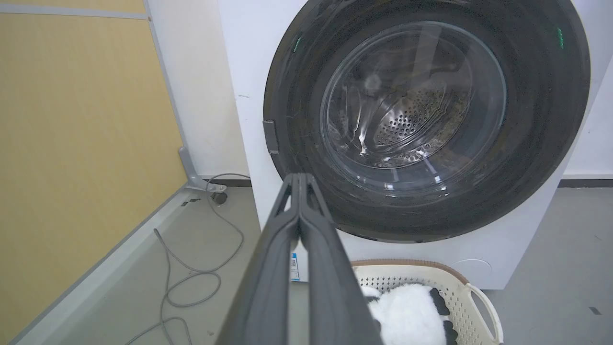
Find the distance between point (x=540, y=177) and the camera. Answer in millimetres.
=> 370 mm
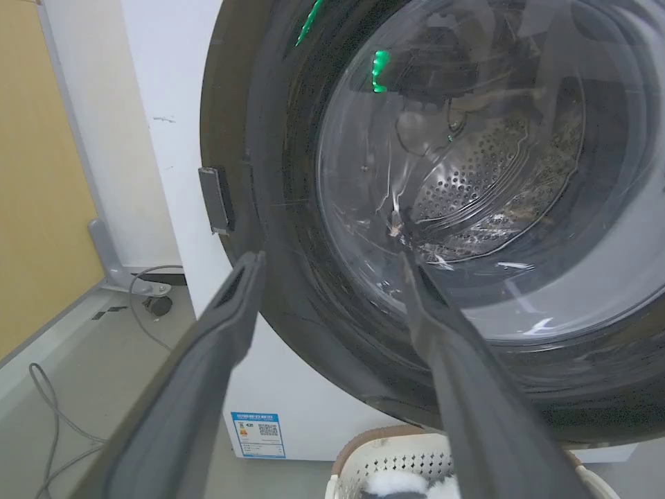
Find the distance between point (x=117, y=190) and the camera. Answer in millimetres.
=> 942 mm
